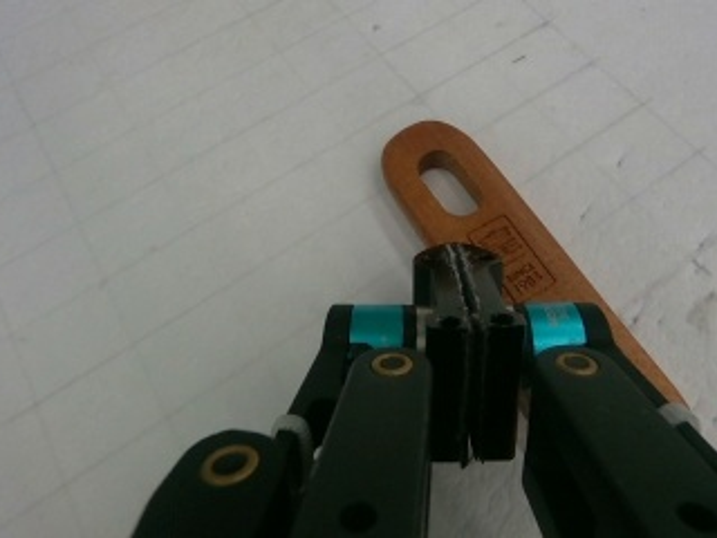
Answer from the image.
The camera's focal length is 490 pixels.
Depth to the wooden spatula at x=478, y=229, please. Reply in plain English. The wooden spatula at x=478, y=229 is at a depth of 0.114m.
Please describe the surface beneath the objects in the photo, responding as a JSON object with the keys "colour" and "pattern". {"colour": "white", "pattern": "faint grid lines"}
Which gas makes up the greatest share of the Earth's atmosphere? Nitrogen
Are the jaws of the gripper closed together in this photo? Yes, the jaws of the gripper are closed together.
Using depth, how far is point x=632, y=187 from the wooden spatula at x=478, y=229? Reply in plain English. Measured point to point, point x=632, y=187 and the wooden spatula at x=478, y=229 are 0.042m apart.
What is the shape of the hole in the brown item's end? An elongated oval
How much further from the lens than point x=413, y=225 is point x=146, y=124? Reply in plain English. The depth of point x=146, y=124 exceeds that of point x=413, y=225 by 0.024m.
